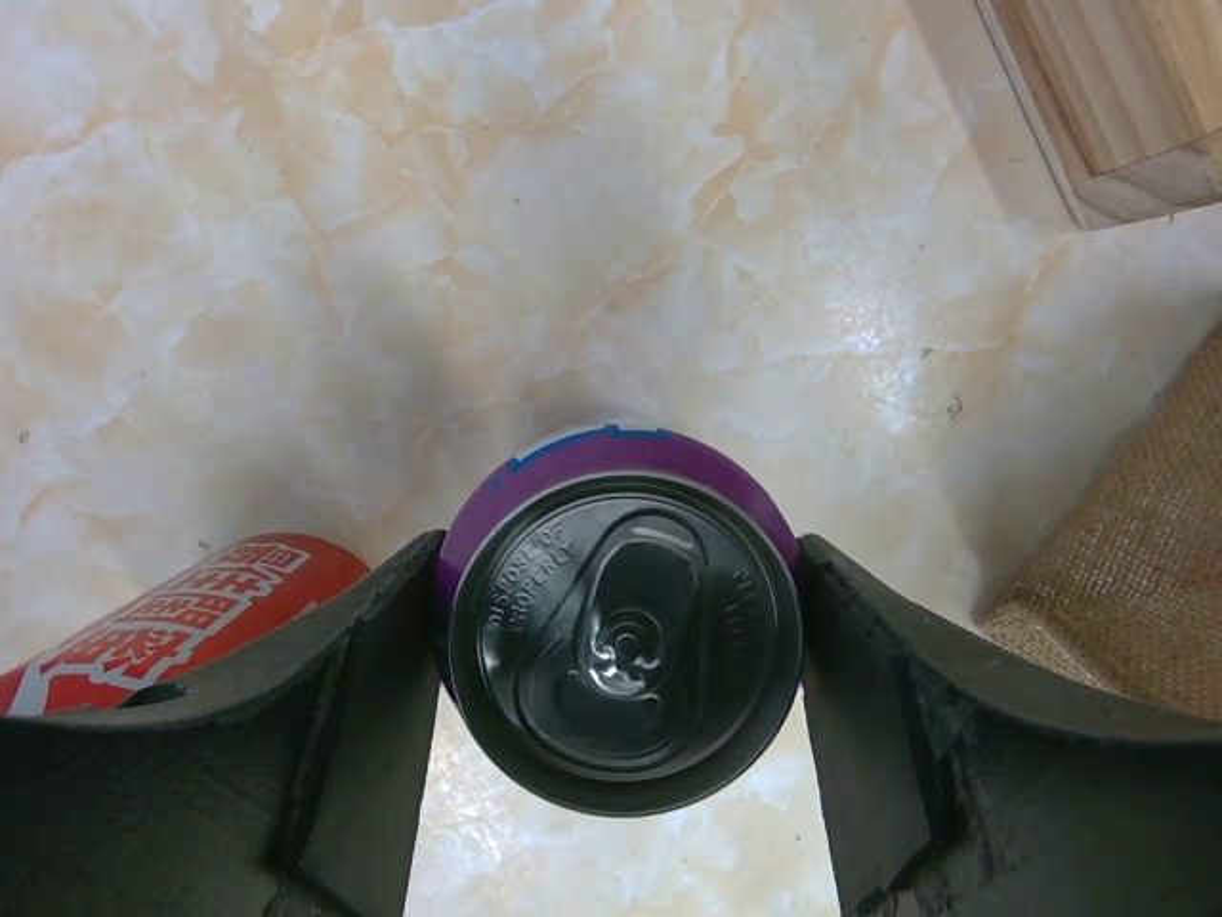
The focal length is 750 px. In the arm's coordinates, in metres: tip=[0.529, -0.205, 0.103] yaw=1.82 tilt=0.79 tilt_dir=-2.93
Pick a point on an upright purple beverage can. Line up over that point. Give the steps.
Upright purple beverage can: pixel (621, 640)
Spot straight below the gripper: (625, 555)
Gap right in the picture ~ -0.001 m
Gap up in the picture ~ -0.006 m
Picture right, in the arm's axes = (cos(yaw), sin(yaw)) = (cos(1.82), sin(1.82)) = (-0.247, 0.969)
Picture up, in the arm's axes = (-sin(yaw), cos(yaw)) = (-0.969, -0.247)
Move = gap right * picture right + gap up * picture up = -0.001 * (-0.247, 0.969) + (-0.006) * (-0.969, -0.247) = (0.006, 0.001) m
Goal = tip + move = (0.529, -0.205) + (0.006, 0.001) = (0.535, -0.204) m
Length of the move = sqrt(0.006**2 + 0.001**2) = 0.006 m
Lined up before the move (within 0.02 m)? 0.006 < 0.02, so yes
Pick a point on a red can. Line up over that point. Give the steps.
Red can: pixel (191, 621)
Spot straight below the gripper: (625, 555)
Gap right in the picture ~ -0.088 m
Gap up in the picture ~ -0.012 m
Picture right, in the arm's axes = (cos(yaw), sin(yaw)) = (cos(1.82), sin(1.82)) = (-0.247, 0.969)
Picture up, in the arm's axes = (-sin(yaw), cos(yaw)) = (-0.969, -0.247)
Move = gap right * picture right + gap up * picture up = -0.088 * (-0.247, 0.969) + (-0.012) * (-0.969, -0.247) = (0.033, -0.082) m
Goal = tip + move = (0.529, -0.205) + (0.033, -0.082) = (0.562, -0.287) m
Length of the move = sqrt(0.033**2 + (-0.082)**2) = 0.088 m
Lined up before the move (within 0.02 m)? 0.088 >= 0.02, so no
